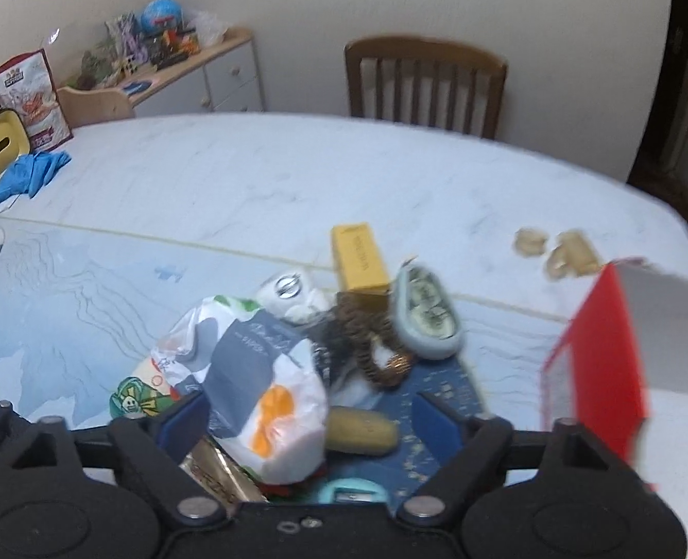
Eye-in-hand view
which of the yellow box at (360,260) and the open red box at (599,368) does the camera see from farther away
the yellow box
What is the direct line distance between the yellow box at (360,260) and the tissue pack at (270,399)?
about 14.5 centimetres
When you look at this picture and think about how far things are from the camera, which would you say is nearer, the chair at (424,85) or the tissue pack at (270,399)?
the tissue pack
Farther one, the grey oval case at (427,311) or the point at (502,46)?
the point at (502,46)
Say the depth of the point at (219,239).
about 36.4 centimetres
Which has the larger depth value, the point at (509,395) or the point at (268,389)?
the point at (509,395)
